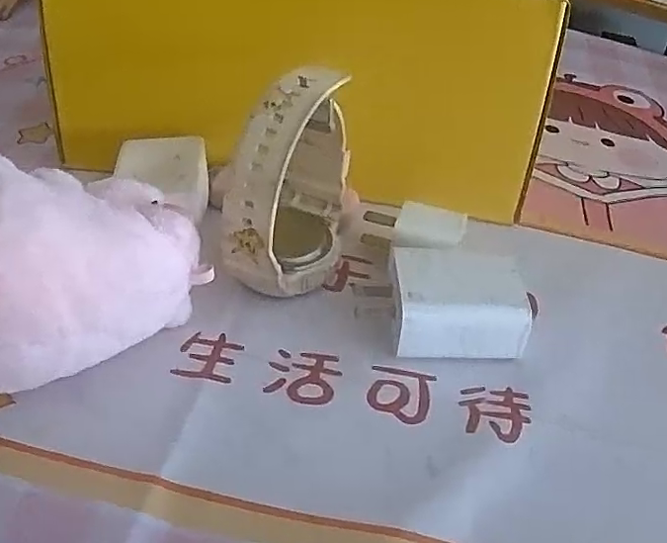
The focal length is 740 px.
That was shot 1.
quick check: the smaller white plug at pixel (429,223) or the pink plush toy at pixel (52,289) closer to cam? The pink plush toy.
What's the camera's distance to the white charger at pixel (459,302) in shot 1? 0.27 metres.
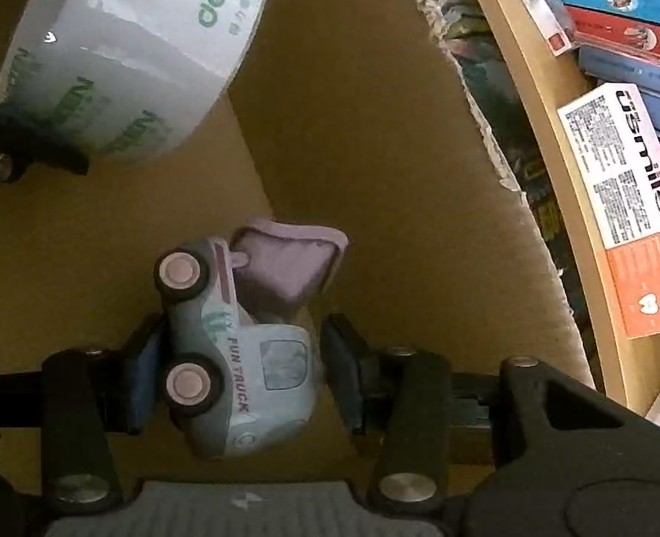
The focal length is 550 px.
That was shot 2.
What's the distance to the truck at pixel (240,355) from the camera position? 0.12 metres.
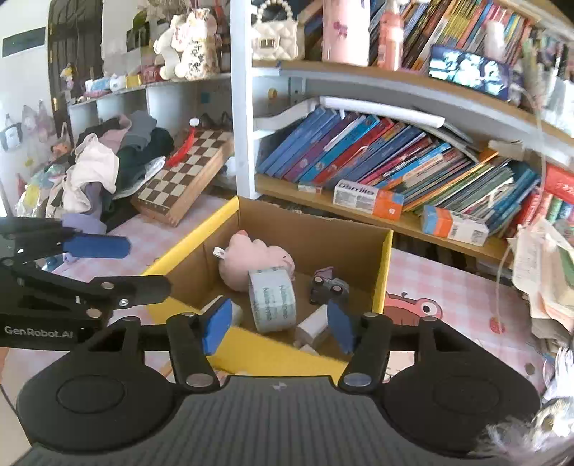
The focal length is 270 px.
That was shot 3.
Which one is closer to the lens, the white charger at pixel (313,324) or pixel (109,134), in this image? The white charger at pixel (313,324).
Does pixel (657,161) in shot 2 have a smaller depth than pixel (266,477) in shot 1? No.
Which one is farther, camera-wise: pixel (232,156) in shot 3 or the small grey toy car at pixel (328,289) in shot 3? Pixel (232,156) in shot 3.
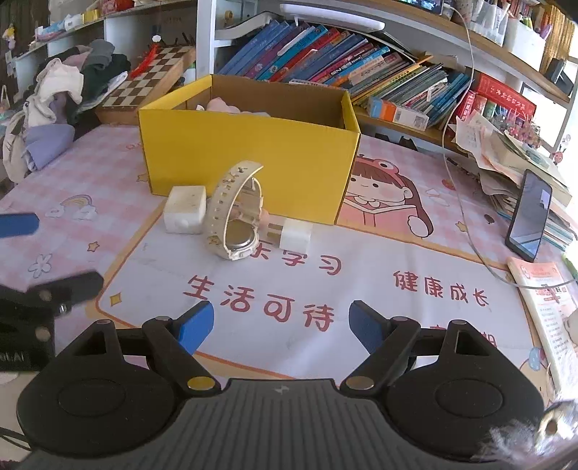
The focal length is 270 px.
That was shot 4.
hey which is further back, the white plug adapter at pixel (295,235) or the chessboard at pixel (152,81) The chessboard.
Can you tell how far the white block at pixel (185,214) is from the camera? 0.26 metres.
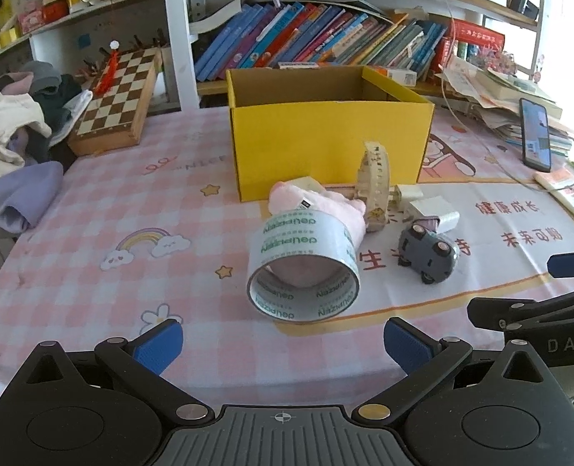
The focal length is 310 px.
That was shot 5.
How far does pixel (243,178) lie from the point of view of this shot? 0.34 metres.
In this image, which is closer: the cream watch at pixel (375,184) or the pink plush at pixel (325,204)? The pink plush.
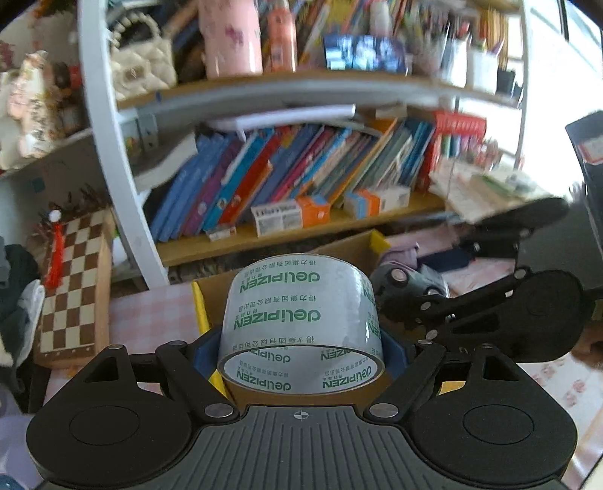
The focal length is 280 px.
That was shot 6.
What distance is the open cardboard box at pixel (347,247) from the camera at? 0.35 metres.
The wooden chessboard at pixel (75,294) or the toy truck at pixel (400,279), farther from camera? The wooden chessboard.
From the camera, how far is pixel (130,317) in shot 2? 0.18 metres.
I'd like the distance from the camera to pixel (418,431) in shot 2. 0.07 metres.
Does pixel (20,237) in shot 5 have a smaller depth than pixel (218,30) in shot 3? Yes.
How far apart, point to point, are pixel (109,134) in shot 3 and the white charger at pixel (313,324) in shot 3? 0.68 metres.
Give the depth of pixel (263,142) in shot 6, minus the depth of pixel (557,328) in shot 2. 0.34 metres.
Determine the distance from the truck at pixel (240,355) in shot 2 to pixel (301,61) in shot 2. 0.11 metres.
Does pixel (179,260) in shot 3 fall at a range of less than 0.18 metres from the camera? No.
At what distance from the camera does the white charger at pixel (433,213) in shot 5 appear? 0.31 metres.
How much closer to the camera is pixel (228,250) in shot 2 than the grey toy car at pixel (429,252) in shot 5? 0.13 metres.
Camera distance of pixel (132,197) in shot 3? 0.57 metres.
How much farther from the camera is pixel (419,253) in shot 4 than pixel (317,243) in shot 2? 0.15 metres.
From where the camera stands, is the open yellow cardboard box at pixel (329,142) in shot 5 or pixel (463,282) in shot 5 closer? Pixel (463,282) in shot 5.
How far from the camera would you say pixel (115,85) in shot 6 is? 0.28 metres.
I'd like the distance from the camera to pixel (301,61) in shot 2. 0.18 metres.
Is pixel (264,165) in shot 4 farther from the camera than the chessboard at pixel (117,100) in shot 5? No.
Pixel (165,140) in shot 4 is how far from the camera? 0.26 metres.
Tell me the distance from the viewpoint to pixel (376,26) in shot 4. 0.38 metres.
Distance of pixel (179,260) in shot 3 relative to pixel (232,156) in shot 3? 0.42 metres.
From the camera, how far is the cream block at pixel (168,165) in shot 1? 0.33 metres.
